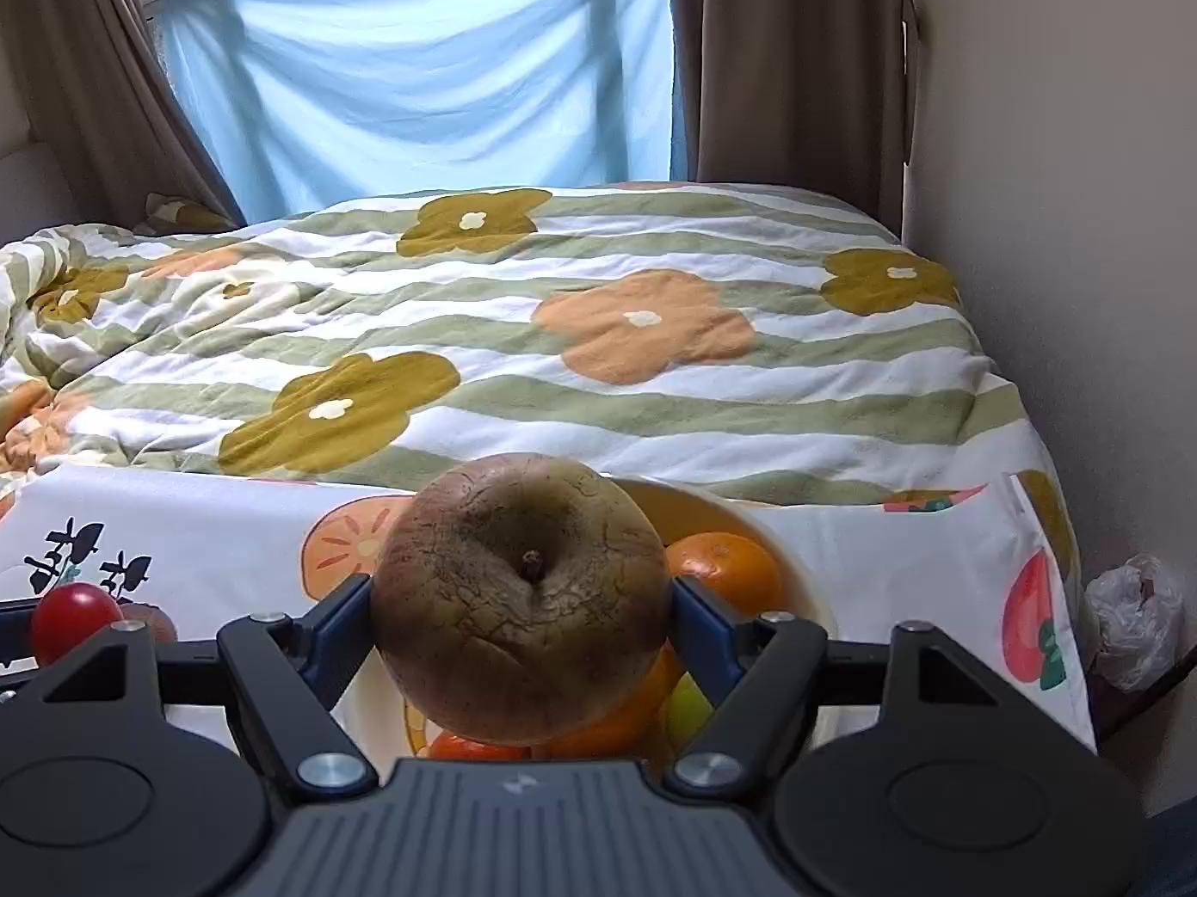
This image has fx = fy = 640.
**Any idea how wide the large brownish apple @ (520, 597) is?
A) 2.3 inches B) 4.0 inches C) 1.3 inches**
A

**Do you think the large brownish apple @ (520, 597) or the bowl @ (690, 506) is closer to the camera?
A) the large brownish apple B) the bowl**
A

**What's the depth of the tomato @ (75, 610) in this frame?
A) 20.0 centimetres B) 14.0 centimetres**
B

